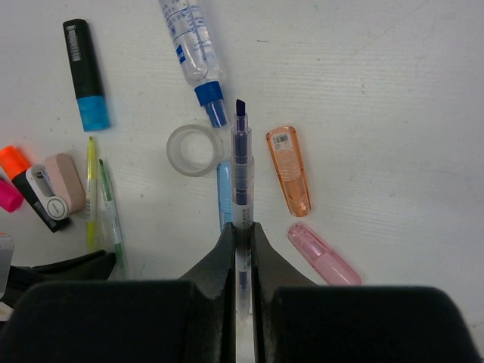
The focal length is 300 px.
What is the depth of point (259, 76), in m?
0.270
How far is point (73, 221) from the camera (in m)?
0.339
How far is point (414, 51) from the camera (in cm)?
24.3
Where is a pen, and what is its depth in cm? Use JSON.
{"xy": [243, 159], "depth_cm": 11.5}
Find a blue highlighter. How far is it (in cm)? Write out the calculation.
Pixel: (85, 69)
Edges: (74, 19), (97, 130)
Apparent size = √((97 - 74)² + (130 - 19)²) = 113 px
Actual size ≈ 10.6 cm
Distance from the camera = focal length × actual size / apparent size = 300 × 10.6 / 113 = 28.1 cm
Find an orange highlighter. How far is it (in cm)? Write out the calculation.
Pixel: (281, 139)
Edges: (279, 127), (300, 216)
Apparent size = √((300 - 279)² + (216 - 127)²) = 91 px
Actual size ≈ 8.5 cm
Distance from the camera = focal length × actual size / apparent size = 300 × 8.5 / 91 = 28.0 cm
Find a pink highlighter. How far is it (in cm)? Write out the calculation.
Pixel: (331, 268)
Edges: (313, 268), (331, 249)
Apparent size = √((331 - 313)² + (268 - 249)²) = 26 px
Actual size ≈ 2.5 cm
Distance from the camera = focal length × actual size / apparent size = 300 × 2.5 / 26 = 28.8 cm
